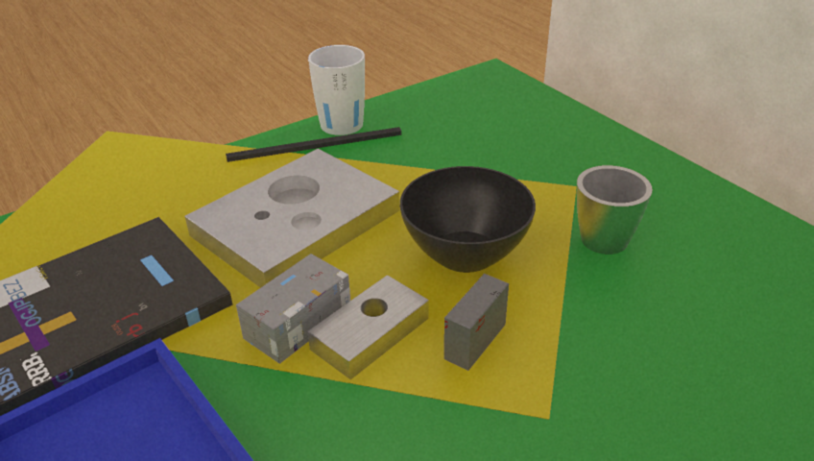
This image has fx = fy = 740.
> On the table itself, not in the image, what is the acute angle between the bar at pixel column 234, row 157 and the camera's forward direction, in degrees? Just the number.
75
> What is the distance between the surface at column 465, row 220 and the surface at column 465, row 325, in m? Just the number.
0.180
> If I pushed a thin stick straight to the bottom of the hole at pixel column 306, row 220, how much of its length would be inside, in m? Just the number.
0.006
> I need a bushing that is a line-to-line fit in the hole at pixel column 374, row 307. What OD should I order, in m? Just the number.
0.022
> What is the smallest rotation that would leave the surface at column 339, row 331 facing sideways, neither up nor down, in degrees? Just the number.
90
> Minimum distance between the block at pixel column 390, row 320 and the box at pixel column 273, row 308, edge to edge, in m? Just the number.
0.007
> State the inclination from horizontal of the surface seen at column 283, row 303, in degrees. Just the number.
0
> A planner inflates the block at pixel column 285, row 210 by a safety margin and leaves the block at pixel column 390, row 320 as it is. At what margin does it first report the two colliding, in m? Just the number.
0.078
